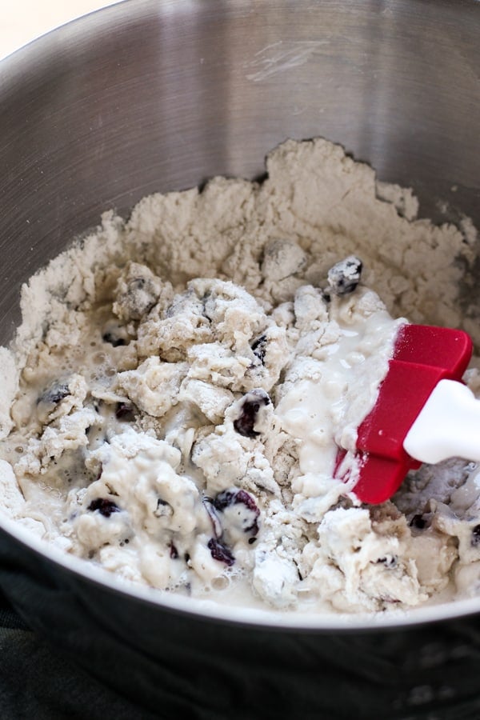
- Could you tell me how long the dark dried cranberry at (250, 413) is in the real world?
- 1.5 centimeters
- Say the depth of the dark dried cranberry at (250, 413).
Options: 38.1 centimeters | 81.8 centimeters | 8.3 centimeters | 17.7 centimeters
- 38.1 centimeters
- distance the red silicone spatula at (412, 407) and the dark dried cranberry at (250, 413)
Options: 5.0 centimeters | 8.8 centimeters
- 5.0 centimeters
